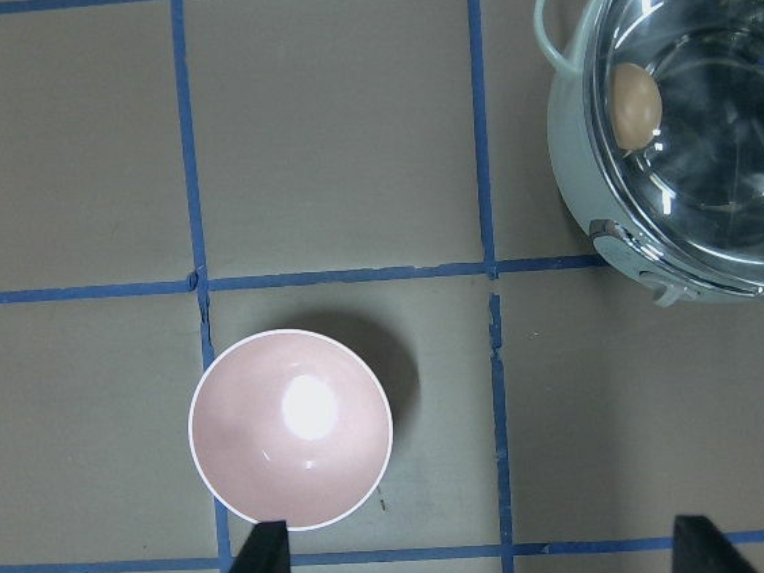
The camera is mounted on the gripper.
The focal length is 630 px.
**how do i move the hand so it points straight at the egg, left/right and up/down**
right 12.7 centimetres; up 17.0 centimetres

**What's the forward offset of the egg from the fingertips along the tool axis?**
around 28.8 centimetres

